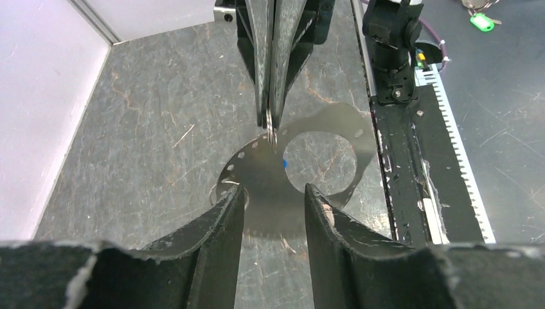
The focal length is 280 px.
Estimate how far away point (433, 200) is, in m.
0.421
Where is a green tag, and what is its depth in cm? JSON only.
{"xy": [483, 22], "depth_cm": 54.4}
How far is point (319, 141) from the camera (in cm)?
51.8
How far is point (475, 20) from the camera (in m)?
0.552
